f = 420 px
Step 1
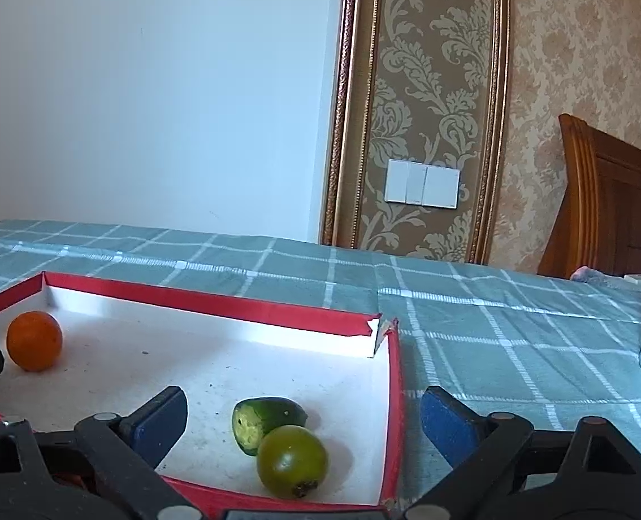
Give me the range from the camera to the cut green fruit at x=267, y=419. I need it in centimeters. Maybe 20.3 cm.
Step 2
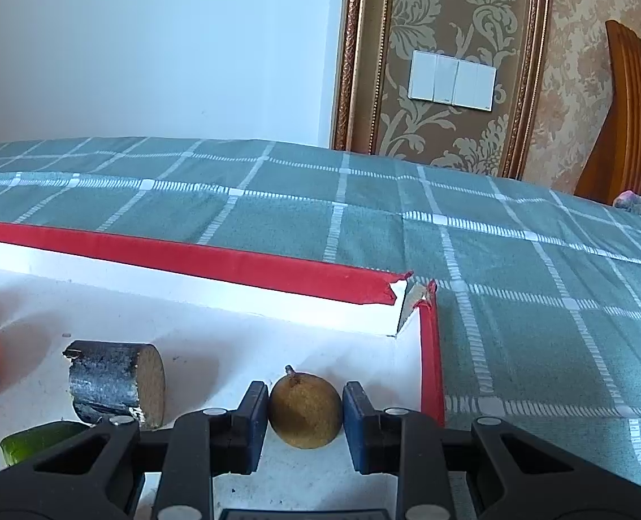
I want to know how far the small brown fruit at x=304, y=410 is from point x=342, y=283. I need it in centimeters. Roughly 8.9 cm.
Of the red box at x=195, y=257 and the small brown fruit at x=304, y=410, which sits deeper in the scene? The red box, I'd say.
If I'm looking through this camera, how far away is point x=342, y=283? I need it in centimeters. 21.0 cm.
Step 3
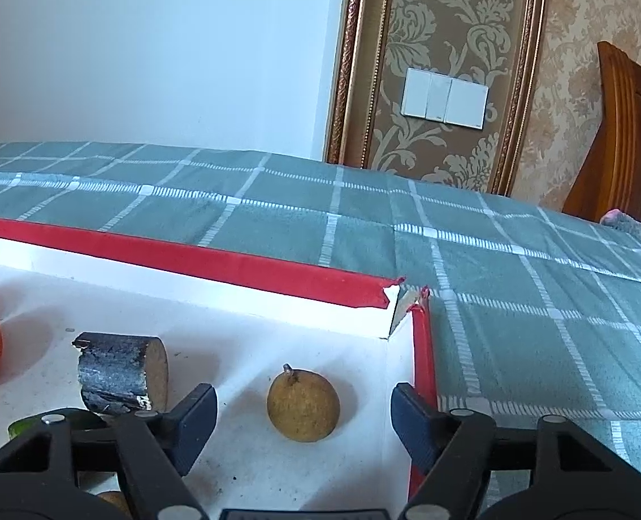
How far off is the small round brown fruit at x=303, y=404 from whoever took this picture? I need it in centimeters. I'd say 15.4 cm.
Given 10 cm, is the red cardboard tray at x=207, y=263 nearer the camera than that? nope
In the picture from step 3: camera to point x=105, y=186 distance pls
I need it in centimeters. It's 38.8 cm away.
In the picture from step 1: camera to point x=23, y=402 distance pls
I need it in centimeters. Looks like 20.7 cm.
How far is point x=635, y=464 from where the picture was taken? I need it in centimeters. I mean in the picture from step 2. Maybe 14.9 cm.
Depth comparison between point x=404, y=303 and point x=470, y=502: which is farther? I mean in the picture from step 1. Probably point x=404, y=303.
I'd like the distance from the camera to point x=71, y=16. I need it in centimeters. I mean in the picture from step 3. Point x=71, y=16 sits about 60.0 cm away.
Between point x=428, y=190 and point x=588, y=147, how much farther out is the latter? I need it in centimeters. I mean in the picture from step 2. It's 43.7 cm deeper.
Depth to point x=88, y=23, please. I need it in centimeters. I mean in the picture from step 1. The camera is 72.5 cm from point x=88, y=23.
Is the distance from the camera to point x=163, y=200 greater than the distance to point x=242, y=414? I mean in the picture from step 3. yep
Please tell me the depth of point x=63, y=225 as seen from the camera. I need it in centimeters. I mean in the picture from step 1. It's about 64.6 cm away.
